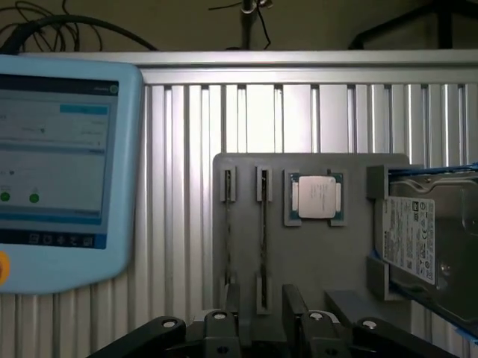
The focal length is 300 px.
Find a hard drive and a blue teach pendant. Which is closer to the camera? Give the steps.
Hard drive: at (429, 239), depth: about 21.4 cm
Blue teach pendant: at (60, 171), depth: about 28.4 cm
Comparison: 21.4 < 28.4
Closer to the camera: hard drive
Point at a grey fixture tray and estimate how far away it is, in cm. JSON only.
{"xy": [314, 261], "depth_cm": 30.6}
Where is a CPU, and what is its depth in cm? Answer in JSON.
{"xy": [315, 197], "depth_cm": 29.4}
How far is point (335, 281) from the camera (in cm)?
30.6
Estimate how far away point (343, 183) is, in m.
0.298
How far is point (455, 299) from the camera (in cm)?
19.0
